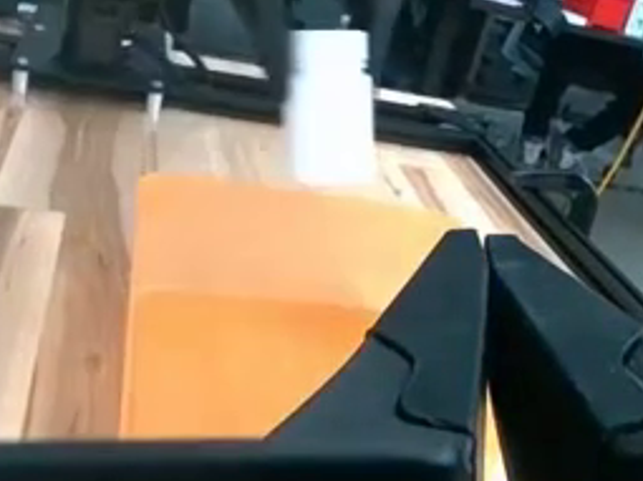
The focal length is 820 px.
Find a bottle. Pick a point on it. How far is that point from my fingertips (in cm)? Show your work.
Where the fingertips would meet: at (495, 261), depth ≈ 10.9 cm
Bottle: at (331, 81), depth ≈ 38.1 cm
Ahead = object depth - fingertip depth = 38.1 - 10.9 = 27.2 cm
Right of the fingertips ≈ -5.0 cm
Down from the fingertips ≈ -3.7 cm
Total distance = √(ahead² + right² + down²) = √(27.2² + (-5.0)² + (-3.7)²) = 27.9 cm
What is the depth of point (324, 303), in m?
0.48
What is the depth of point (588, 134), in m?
3.40
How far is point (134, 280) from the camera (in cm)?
44.4
